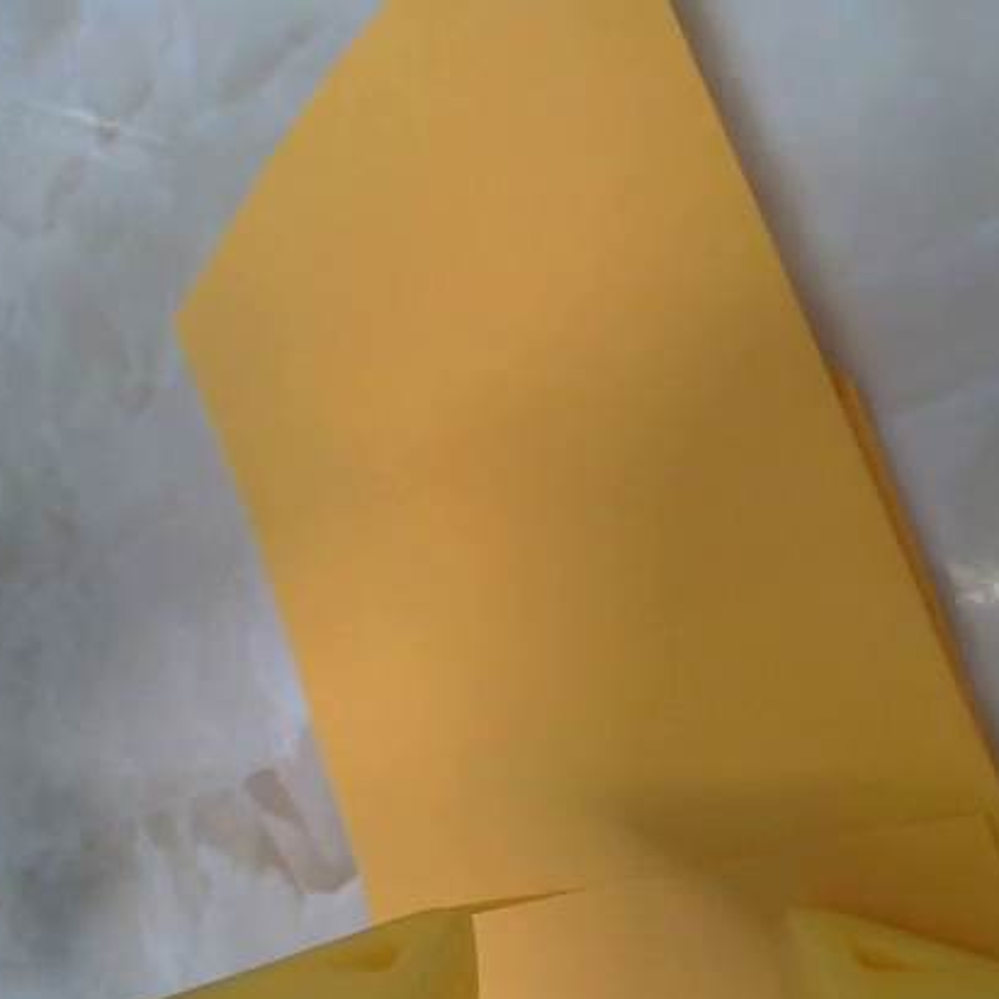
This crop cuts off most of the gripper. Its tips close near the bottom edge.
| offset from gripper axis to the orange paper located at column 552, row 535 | Shift 1 centimeter to the left and 3 centimeters up. |
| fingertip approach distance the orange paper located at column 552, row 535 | 3 centimeters. |
